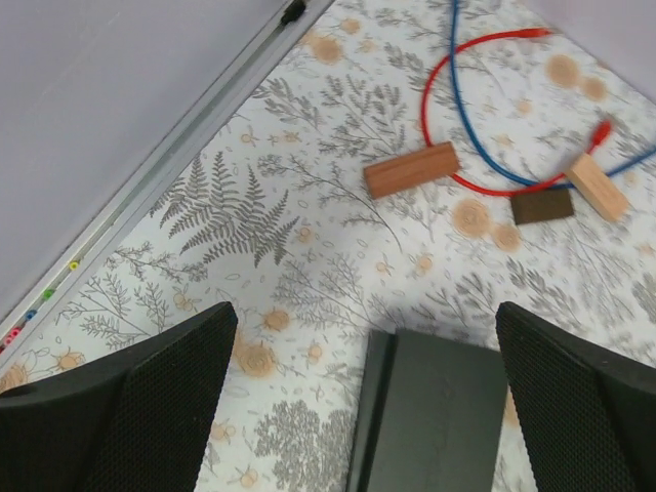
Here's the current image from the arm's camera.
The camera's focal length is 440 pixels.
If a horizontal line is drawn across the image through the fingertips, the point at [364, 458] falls below it.
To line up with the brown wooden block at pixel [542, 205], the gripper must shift right.
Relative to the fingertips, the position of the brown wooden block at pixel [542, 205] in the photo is higher.
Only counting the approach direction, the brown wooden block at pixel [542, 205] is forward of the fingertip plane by 23 centimetres.
